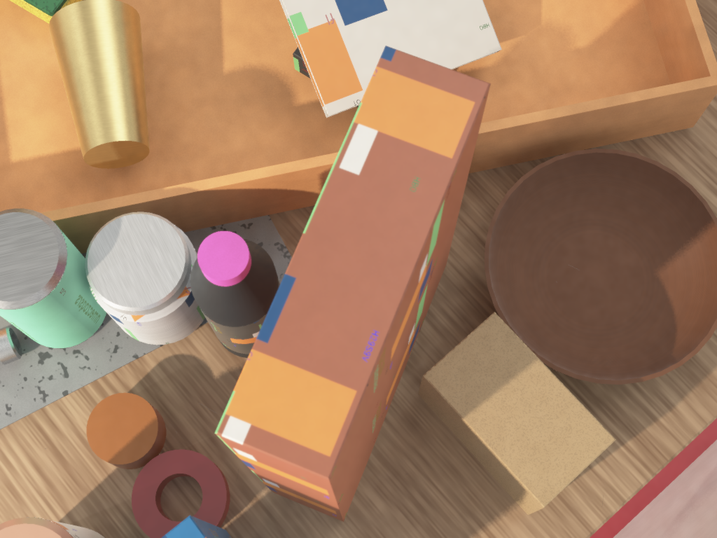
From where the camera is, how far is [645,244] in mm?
801

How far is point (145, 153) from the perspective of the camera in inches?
31.38

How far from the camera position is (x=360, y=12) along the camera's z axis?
2.602 feet

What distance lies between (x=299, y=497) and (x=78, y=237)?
24.7cm

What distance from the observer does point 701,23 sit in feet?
2.532

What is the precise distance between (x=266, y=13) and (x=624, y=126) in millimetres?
289

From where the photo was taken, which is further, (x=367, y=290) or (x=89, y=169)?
(x=89, y=169)

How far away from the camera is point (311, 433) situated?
0.468 m

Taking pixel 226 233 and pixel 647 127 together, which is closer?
pixel 226 233

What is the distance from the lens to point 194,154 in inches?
32.45

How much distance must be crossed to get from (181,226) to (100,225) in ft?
0.204

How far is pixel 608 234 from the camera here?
2.639 feet

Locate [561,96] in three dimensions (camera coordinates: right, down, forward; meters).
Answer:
(0.155, -0.132, 0.835)

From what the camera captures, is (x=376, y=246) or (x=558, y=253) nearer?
(x=376, y=246)

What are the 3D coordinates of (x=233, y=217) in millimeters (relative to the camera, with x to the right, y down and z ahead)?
(-92, -38, 803)

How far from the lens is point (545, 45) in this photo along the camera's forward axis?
848mm

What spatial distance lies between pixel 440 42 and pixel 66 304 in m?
0.330

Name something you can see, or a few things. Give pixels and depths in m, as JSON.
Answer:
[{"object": "jar", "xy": [144, 277], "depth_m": 0.702}, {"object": "can", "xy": [45, 281], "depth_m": 0.673}]
